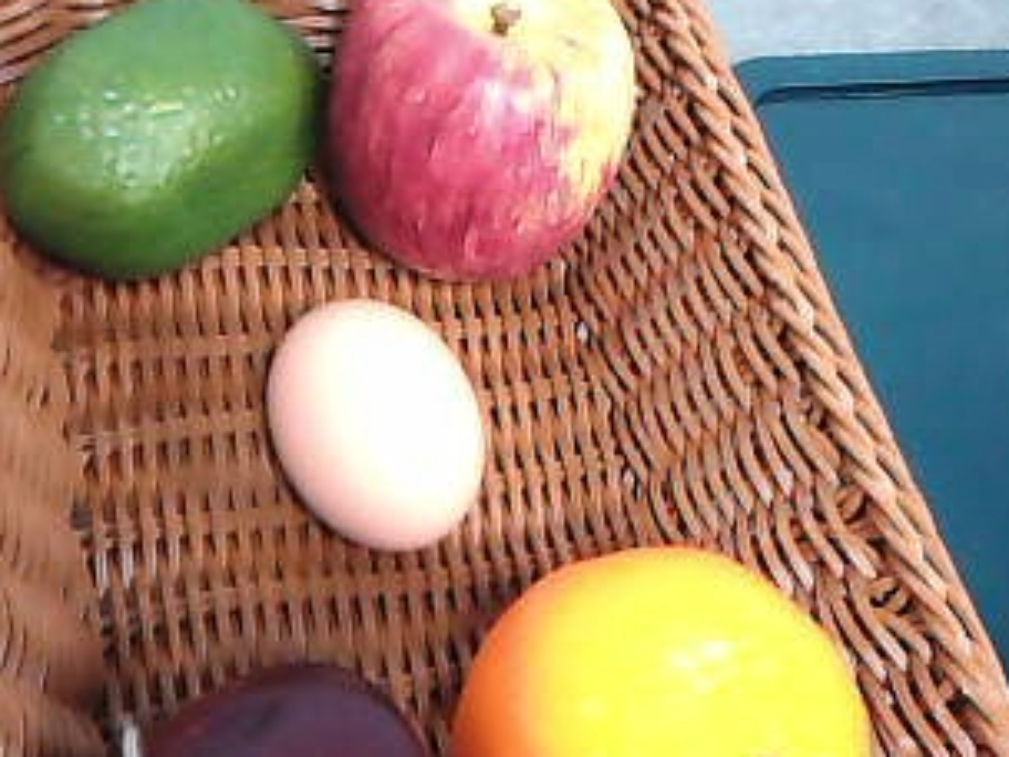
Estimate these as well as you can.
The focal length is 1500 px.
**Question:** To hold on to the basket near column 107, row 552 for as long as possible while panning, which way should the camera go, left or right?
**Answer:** left

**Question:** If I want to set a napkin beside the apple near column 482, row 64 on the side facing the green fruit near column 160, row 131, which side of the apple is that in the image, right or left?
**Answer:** left

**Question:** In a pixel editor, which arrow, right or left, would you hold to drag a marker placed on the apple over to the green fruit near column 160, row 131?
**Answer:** left

